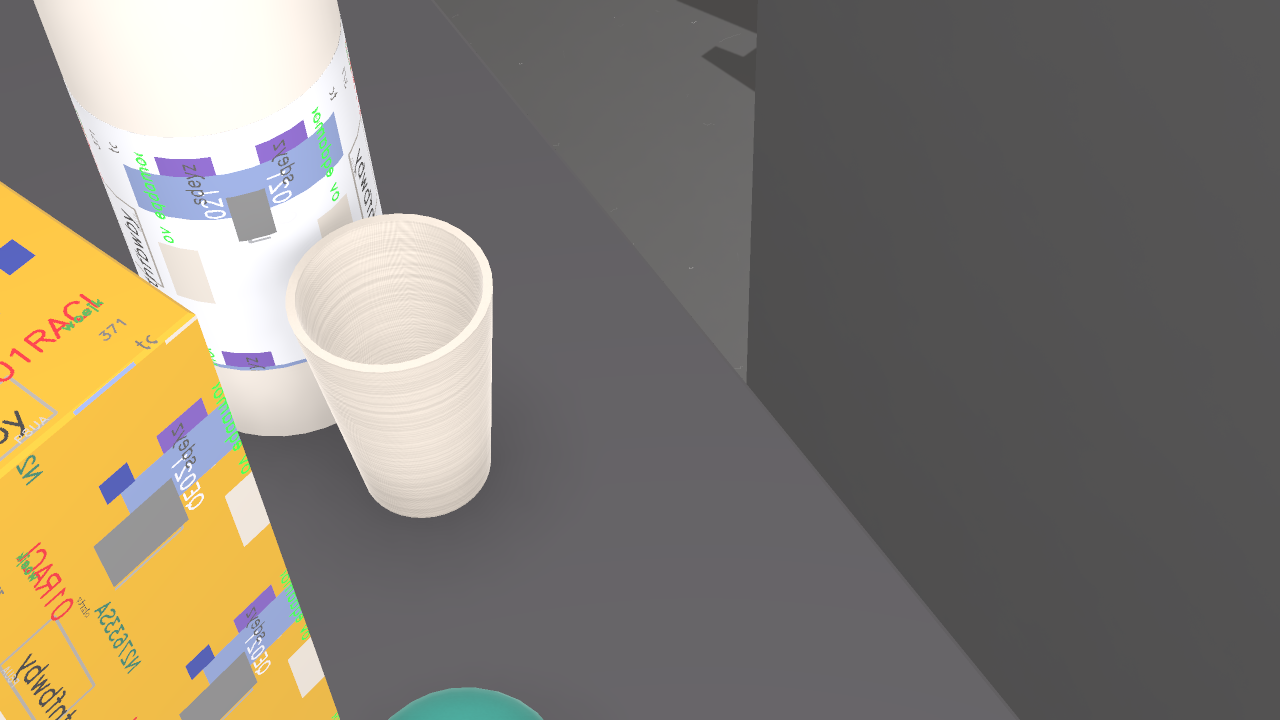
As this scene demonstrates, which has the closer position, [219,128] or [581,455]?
[219,128]

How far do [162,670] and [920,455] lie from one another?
1070 mm

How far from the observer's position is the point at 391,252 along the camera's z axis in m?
0.600

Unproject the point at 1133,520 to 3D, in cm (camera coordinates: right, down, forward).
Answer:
(31.4, 10.2, 113.4)

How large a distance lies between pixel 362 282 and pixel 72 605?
0.297m

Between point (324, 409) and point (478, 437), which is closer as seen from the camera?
point (478, 437)

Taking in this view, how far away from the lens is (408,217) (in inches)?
23.26

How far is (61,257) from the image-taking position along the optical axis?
31.2cm

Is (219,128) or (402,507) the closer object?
(219,128)

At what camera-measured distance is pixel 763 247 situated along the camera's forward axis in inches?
57.78

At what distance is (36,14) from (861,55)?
0.565 m

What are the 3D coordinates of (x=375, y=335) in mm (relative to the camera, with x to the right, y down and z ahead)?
(-93, -9, 624)

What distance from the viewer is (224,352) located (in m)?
0.621

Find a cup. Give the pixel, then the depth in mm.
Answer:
(394,318), 622 mm

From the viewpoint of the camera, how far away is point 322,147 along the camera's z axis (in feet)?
1.862

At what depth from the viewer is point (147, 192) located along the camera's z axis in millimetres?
560

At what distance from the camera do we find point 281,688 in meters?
0.394

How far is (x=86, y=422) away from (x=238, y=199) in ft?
0.899
